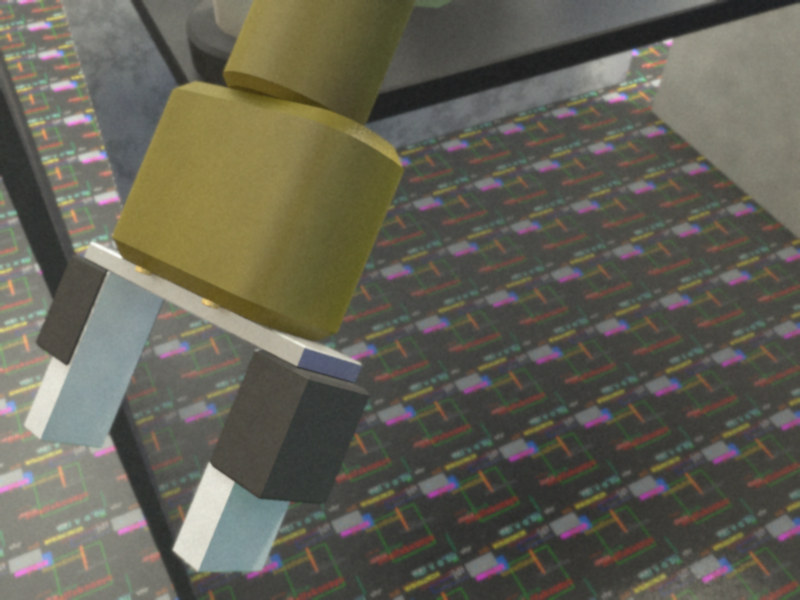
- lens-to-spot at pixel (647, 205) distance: 1949 mm
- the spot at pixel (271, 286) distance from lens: 218 mm
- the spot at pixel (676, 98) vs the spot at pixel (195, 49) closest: the spot at pixel (195, 49)
